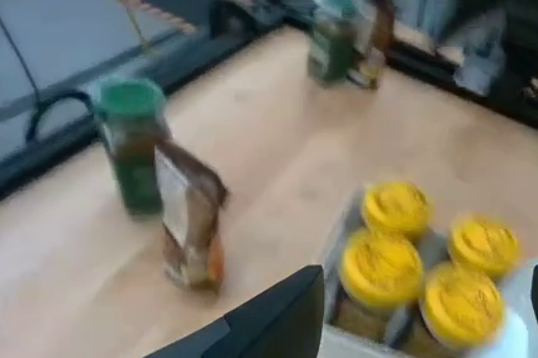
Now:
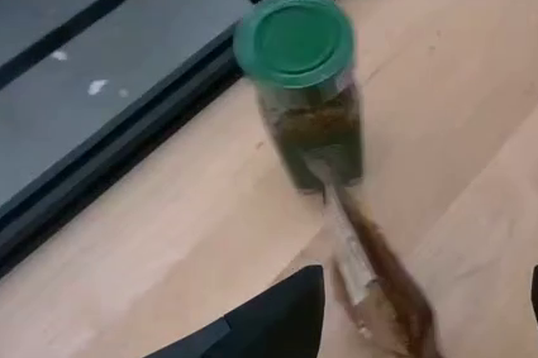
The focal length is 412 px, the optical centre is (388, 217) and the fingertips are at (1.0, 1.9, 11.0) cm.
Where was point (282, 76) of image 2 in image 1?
[123, 111]
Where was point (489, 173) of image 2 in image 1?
[265, 195]
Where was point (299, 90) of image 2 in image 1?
[133, 118]
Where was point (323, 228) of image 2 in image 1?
[146, 245]
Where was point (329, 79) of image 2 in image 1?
[151, 112]
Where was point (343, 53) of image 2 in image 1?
[157, 101]
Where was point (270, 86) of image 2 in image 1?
[115, 121]
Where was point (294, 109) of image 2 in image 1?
[130, 133]
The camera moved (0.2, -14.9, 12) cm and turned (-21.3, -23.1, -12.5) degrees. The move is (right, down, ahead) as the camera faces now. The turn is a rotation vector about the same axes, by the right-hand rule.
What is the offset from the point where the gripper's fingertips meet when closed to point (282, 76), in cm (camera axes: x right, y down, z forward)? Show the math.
In image 1: (123, 111)
Lens distortion: small
With the camera's turn undone = (123, 111) rotated by (21.3, 23.1, 12.5) degrees = (336, -89)
Disparity in y = -89 - 76 = -165 px
Pixels from centre = -89 - 217 = -306 px
Depth = (focal length * move down - pixels from centre * move ahead) / disparity = (412 * (-14.9) - (-306) * 12) / (-165) = (-6138.8 - (-3672)) / (-165) = -2466.8 / (-165) = 15.0 cm
Right of the camera = (x - centre x) * depth / focal length = (282 - 388) * 15.0 / 412 = -3.9 cm
Down from the camera = (y - centre y) * depth / focal length = (76 - 217) * 15.0 / 412 = -5.1 cm
Offset = (right, down, depth) - fingertips = (-3.9, -5.1, 15.0) - (1.0, 1.9, 11.0) = (-4.9, -7.0, 4.0) cm
Would the fingertips close on that exact spot? no
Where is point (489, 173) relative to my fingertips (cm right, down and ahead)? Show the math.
In image 1: (265, 195)
Lens distortion: small
With the camera's turn undone = (265, 195) rotated by (21.3, 23.1, 12.5) degrees = (458, 23)
Disparity in y = 23 - 173 = -150 px
Pixels from centre = 23 - 217 = -194 px
Depth = (focal length * move down - pixels from centre * move ahead) / disparity = (412 * (-14.9) - (-194) * 12) / (-150) = (-6138.8 - (-2328)) / (-150) = -3810.8 / (-150) = 25.4 cm
Right of the camera = (x - centre x) * depth / focal length = (489 - 388) * 25.4 / 412 = 6.2 cm
Down from the camera = (y - centre y) * depth / focal length = (173 - 217) * 25.4 / 412 = -2.7 cm
Offset = (right, down, depth) - fingertips = (6.2, -2.7, 25.4) - (1.0, 1.9, 11.0) = (5.2, -4.6, 14.4) cm
Would the fingertips close on that exact spot? no
